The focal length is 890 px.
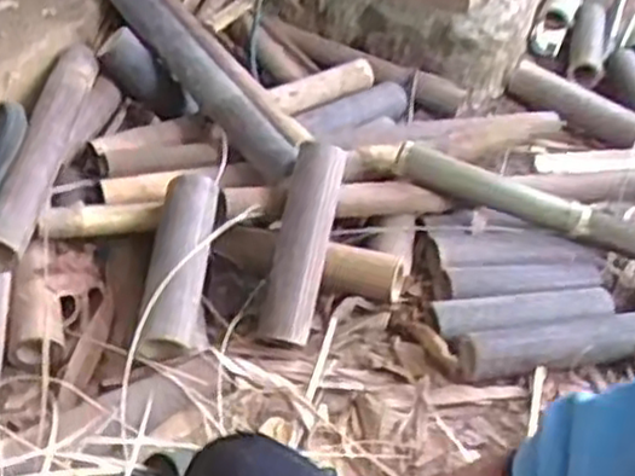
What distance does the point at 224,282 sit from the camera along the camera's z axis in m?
1.450

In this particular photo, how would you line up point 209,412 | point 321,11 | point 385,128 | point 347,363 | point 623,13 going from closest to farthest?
point 209,412
point 347,363
point 385,128
point 321,11
point 623,13

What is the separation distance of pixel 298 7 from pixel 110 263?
0.833 meters

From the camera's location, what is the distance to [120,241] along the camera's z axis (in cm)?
139.7

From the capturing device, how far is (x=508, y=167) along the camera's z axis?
1.834m

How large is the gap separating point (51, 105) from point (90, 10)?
0.261 m

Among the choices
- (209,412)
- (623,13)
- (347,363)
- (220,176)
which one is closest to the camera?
(209,412)

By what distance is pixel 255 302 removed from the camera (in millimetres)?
1402

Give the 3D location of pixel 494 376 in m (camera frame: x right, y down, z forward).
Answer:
(0.270, 0.212, 1.365)

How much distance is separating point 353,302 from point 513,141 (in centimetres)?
60.4

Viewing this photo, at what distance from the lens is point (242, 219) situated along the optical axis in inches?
55.75

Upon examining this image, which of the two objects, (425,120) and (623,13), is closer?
(425,120)

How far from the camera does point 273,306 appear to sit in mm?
1414

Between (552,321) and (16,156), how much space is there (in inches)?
33.70

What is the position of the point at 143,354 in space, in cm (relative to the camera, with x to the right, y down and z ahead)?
(-24.6, 16.5, 125.0)

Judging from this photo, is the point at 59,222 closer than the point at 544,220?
Yes

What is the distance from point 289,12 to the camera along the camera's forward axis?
195.5 centimetres

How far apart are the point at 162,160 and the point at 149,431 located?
0.553 meters

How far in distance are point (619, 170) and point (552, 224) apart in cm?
36.7

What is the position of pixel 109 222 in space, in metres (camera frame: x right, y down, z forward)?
(-0.327, -0.024, 1.390)

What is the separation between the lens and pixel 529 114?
6.295ft

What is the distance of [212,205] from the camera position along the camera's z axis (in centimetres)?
137.2
